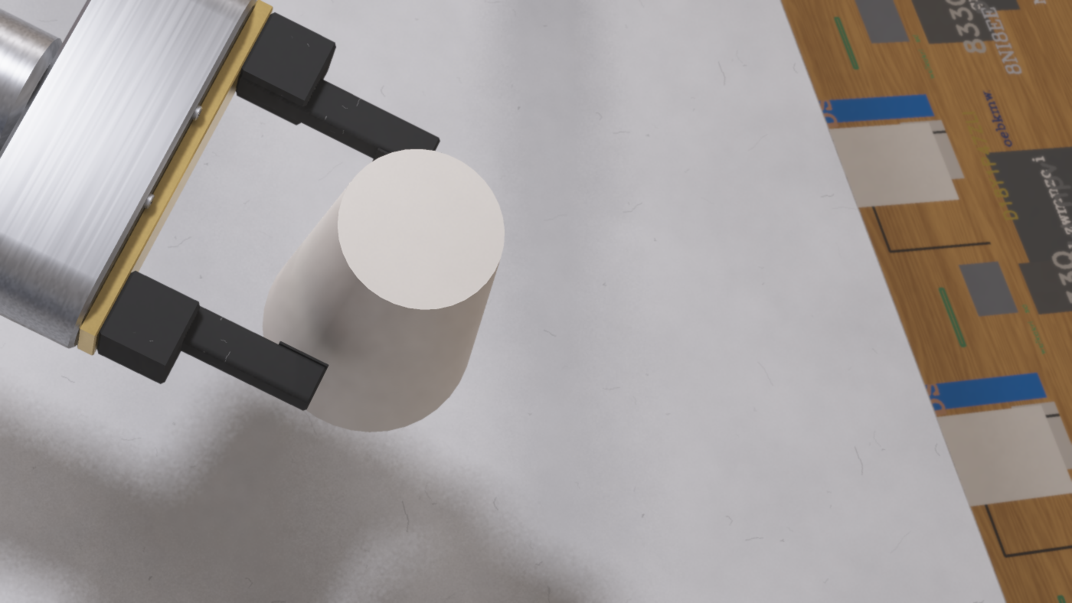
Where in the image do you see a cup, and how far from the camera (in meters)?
(391, 289), 0.722 meters

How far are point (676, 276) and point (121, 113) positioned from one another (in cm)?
39.7

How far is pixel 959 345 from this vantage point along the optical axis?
1.963m

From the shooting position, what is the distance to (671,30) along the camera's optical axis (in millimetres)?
1178

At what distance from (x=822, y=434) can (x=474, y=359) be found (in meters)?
0.162

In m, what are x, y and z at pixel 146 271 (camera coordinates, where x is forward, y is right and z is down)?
(1.026, -0.167, -0.013)

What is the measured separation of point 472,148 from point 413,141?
1.040 feet

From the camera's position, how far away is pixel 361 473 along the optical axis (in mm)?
1003

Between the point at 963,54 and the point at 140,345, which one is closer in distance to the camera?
the point at 140,345

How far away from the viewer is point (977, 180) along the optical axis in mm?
2062

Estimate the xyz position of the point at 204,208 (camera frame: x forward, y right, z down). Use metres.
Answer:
(1.050, -0.146, -0.041)

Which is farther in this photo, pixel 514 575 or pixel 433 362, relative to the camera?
pixel 514 575

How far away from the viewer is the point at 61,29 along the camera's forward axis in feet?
3.541

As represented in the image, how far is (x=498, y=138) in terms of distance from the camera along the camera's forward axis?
3.655 ft

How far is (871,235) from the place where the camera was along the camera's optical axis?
6.556 ft

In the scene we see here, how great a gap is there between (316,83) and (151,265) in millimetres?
266

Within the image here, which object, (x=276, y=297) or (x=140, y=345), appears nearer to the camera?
(x=140, y=345)

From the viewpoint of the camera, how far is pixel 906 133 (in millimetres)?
2068
